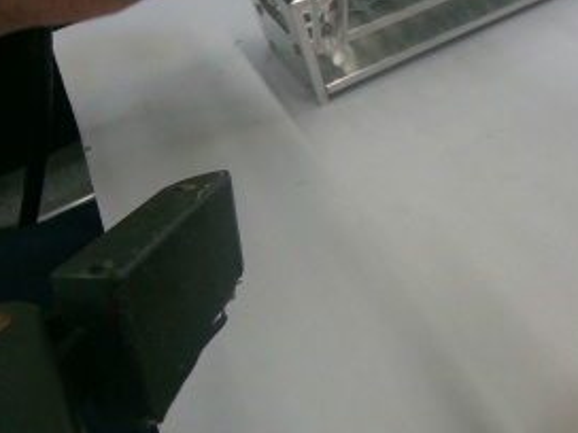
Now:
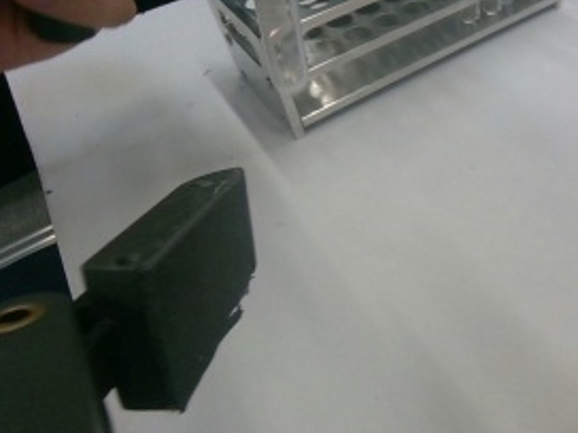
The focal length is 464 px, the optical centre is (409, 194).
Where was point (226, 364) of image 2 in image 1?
[248, 306]
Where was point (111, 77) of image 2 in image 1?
[147, 45]
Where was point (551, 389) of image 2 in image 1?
[553, 342]
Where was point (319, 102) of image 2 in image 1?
[343, 71]
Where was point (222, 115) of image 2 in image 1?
[250, 83]
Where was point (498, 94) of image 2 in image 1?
[518, 69]
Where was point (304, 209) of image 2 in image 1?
[326, 171]
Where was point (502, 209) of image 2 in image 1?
[516, 176]
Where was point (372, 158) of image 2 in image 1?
[393, 126]
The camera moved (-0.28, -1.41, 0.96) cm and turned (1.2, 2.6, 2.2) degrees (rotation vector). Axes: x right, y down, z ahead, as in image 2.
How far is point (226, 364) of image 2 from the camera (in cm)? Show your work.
Same point in image 1: (248, 306)
Lens distortion: small
With the camera's turn undone = (248, 306) rotated by (-1.2, -2.6, -2.2) degrees = (228, 325)
Parallax in y = 325 - 364 = -39 px
Pixels from centre = 325 - 194 = 131 px
Depth = (focal length * move down - pixels from centre * move ahead) / parallax = (464 * (-1.41) - 131 * 0.96) / (-39) = (-654.24 - 125.76) / (-39) = -780 / (-39) = 20.0 cm
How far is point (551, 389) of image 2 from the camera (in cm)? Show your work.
Same point in image 1: (553, 342)
Lens distortion: small
With the camera's turn undone = (553, 342) rotated by (-1.2, -2.6, -2.2) degrees = (537, 346)
Parallax in y = 346 - 389 = -43 px
Pixels from centre = 346 - 194 = 152 px
Depth = (focal length * move down - pixels from centre * move ahead) / parallax = (464 * (-1.41) - 152 * 0.96) / (-43) = (-654.24 - 145.92) / (-43) = -800.16 / (-43) = 18.6 cm
